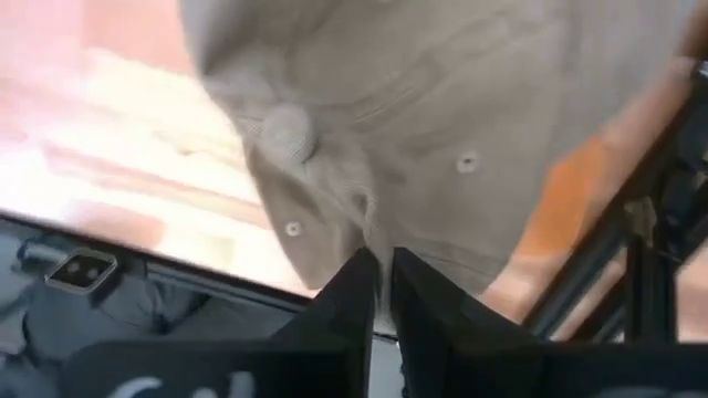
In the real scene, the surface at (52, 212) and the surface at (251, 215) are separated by 201 mm, point to point.
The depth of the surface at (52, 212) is 350 mm.
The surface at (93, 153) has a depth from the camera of 313 mm.
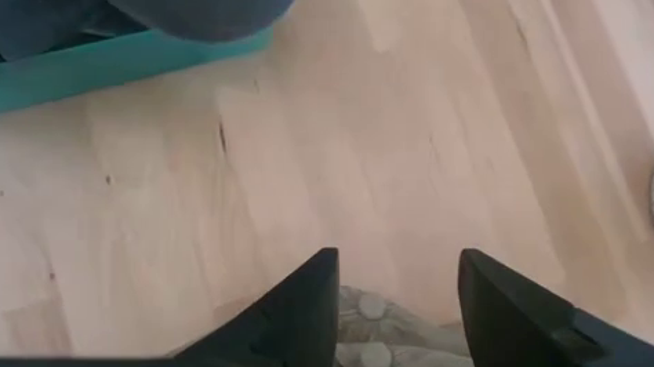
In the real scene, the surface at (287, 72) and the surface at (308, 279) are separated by 315 mm, point to point.
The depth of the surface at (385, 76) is 389 mm.
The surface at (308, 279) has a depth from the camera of 85 mm.
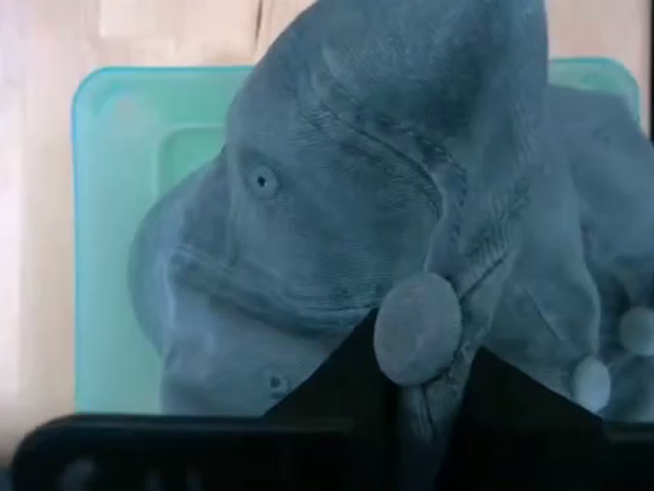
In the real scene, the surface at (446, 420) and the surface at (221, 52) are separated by 262 mm, point to point.
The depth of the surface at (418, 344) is 75 mm.
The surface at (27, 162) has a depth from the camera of 275 mm.
